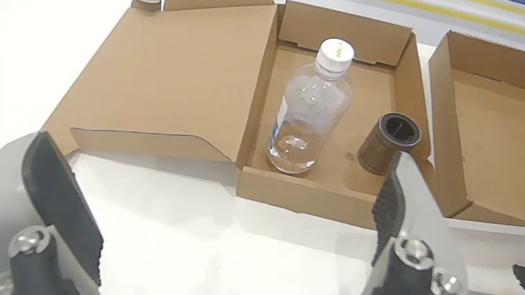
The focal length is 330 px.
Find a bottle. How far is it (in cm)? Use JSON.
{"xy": [316, 100], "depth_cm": 31.7}
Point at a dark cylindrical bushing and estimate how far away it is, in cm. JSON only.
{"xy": [396, 133], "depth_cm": 40.0}
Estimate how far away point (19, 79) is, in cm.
49.1
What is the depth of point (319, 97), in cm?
31.6
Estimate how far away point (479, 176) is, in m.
0.438
